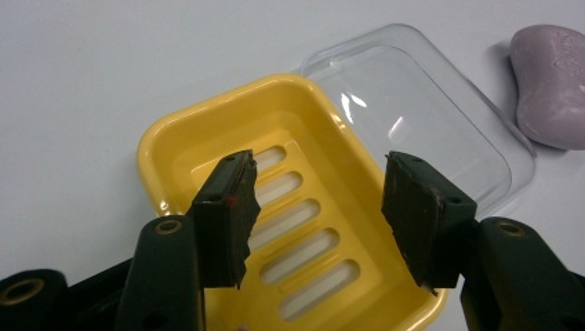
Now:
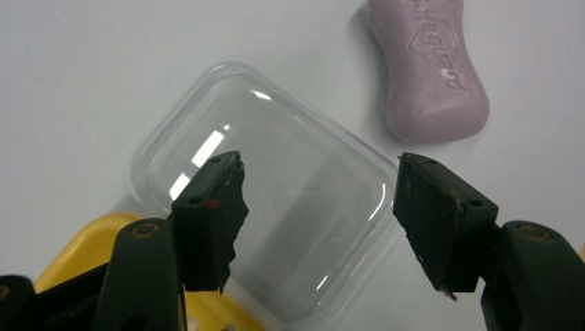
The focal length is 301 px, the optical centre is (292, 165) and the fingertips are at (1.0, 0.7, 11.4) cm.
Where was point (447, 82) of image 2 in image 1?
[583, 94]
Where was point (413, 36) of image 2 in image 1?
[558, 59]
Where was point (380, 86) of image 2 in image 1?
[511, 94]
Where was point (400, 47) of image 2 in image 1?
[545, 63]
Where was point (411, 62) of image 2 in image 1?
[555, 73]
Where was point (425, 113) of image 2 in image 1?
[566, 109]
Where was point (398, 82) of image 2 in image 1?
[538, 86]
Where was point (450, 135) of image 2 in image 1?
[579, 141]
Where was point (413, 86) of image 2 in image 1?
[554, 88]
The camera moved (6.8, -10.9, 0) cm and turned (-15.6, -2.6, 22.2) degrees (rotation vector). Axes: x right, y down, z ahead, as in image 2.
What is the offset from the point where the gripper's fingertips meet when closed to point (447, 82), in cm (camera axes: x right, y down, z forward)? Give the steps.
Same point in image 1: (583, 94)
Lens distortion: small
With the camera's turn undone = (583, 94) rotated by (15.6, 2.6, -22.2) degrees = (588, -145)
Shift in y = -145 - 82 = -227 px
Pixels from centre = -145 - 165 = -310 px
Depth = (focal length * move down - pixels from centre * move ahead) / shift = (301 * (-10.9) - (-310) * 0) / (-227) = (-3280.9 - 0) / (-227) = -3280.9 / (-227) = 14.5 cm
Right of the camera: about 7.6 cm
Down from the camera: about -4.1 cm
Offset = (right, down, depth) - fingertips = (7.6, -4.1, 14.5) - (1.0, 0.7, 11.4) = (6.6, -4.8, 3.1) cm
Would the fingertips close on that exact spot? no
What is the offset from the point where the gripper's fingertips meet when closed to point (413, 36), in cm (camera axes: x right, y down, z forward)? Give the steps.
Same point in image 1: (558, 59)
Lens distortion: small
With the camera's turn undone = (558, 59) rotated by (15.6, 2.6, -22.2) degrees = (550, -182)
Shift in y = -182 - 36 = -218 px
Pixels from centre = -182 - 165 = -347 px
Depth = (focal length * move down - pixels from centre * move ahead) / shift = (301 * (-10.9) - (-347) * 0) / (-218) = (-3280.9 - 0) / (-218) = -3280.9 / (-218) = 15.1 cm
Right of the camera = (x - centre x) * depth / focal length = (413 - 292) * 15.1 / 301 = 6.1 cm
Down from the camera = (y - centre y) * depth / focal length = (36 - 165) * 15.1 / 301 = -6.5 cm
Offset = (right, down, depth) - fingertips = (6.1, -6.5, 15.1) - (1.0, 0.7, 11.4) = (5.1, -7.2, 3.7) cm
Would the fingertips close on that exact spot? no
